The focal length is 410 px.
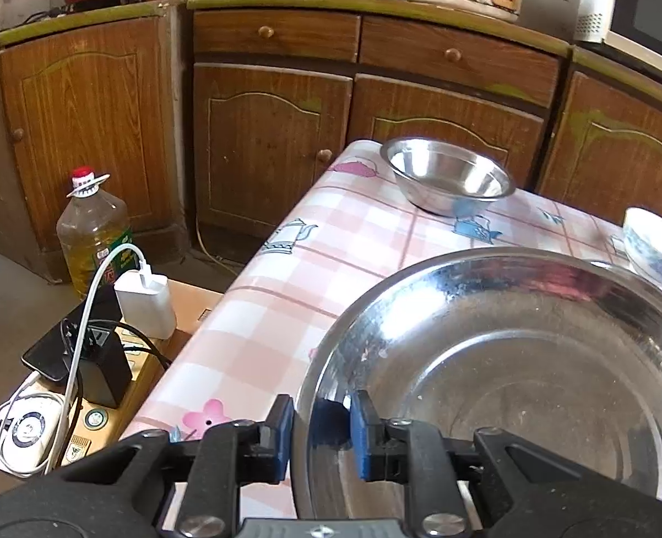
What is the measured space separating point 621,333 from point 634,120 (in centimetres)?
63.4

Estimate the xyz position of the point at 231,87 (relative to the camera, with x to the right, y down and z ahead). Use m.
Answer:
(-0.209, -0.393, 0.807)

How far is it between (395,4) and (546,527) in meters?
0.779

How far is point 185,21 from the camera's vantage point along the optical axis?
0.751 metres

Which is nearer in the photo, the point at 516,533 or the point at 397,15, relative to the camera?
the point at 516,533

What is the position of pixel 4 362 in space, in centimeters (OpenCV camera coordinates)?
(-77.7, 19.8, 73.4)

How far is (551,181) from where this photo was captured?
0.693m

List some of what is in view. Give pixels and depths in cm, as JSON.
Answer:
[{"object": "large steel basin", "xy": [519, 375], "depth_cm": 18.2}]

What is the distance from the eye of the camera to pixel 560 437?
0.520 feet

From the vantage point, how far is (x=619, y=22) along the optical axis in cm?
53.1

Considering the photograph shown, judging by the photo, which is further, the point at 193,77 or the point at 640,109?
the point at 193,77

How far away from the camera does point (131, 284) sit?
36.9 cm

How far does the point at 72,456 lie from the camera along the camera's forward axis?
0.269 meters

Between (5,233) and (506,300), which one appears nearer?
(506,300)

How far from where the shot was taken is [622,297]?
18.1 cm

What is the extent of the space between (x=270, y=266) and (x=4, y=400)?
0.786 meters

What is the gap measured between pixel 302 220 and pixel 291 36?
51.3cm

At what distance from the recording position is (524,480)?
0.067 metres
